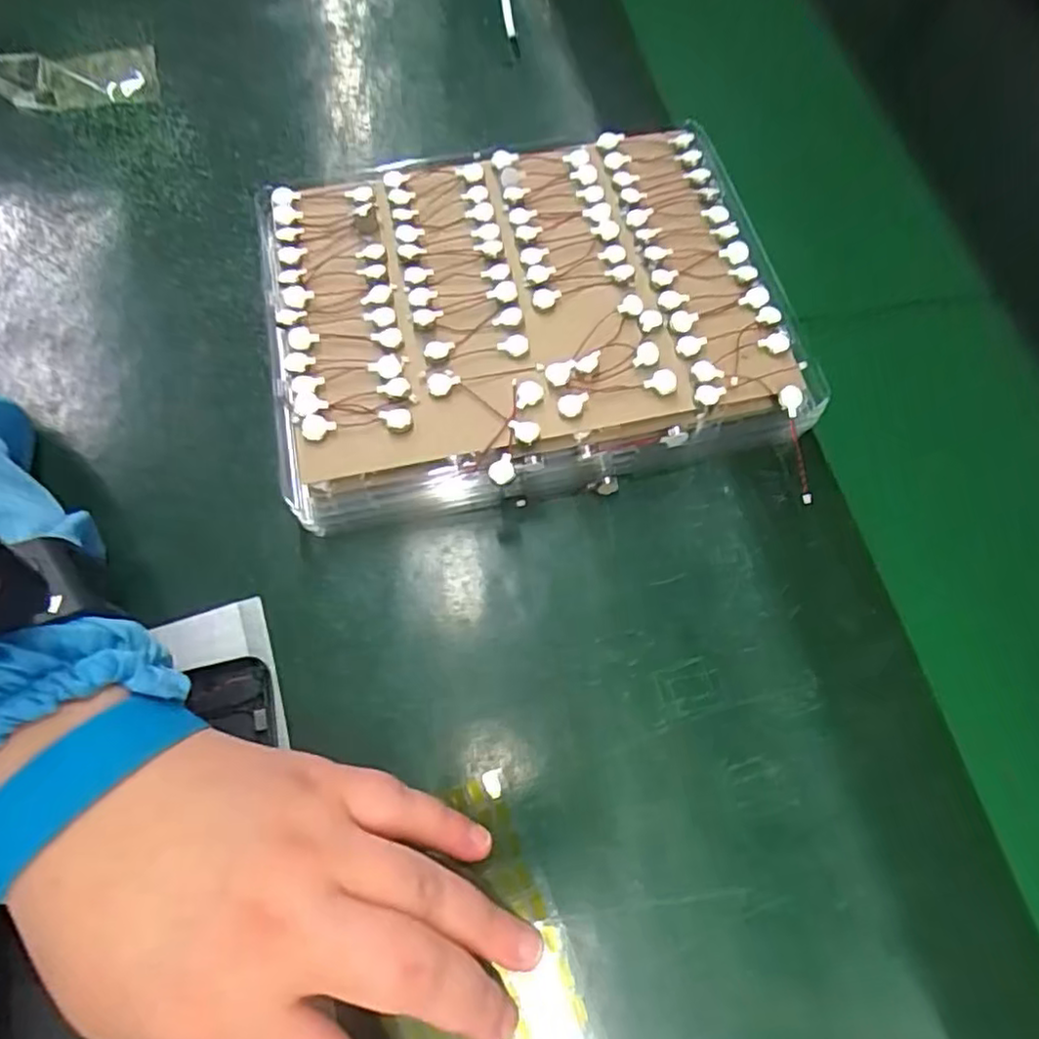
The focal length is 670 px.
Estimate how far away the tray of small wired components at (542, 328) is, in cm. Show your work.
Edges: (269, 362), (781, 287)
True size: about 22.6 cm
Size in the image = sqrt((781 - 269)^2 + (362 - 287)^2) = 517 px
Distance from the camera = focal length * true size / size in the image = 670 * 22.6 / 517 = 29.3 cm
